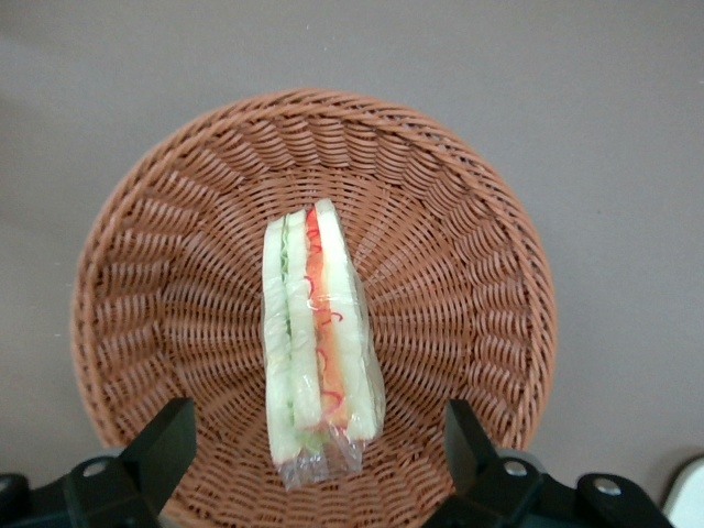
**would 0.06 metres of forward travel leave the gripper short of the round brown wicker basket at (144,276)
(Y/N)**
Y

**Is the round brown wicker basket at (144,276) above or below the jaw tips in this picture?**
above

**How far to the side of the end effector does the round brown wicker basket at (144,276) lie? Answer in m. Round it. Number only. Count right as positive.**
-0.13

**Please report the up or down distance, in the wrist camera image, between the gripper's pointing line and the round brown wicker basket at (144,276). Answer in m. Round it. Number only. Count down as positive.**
-0.03

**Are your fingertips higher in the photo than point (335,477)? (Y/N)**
Y

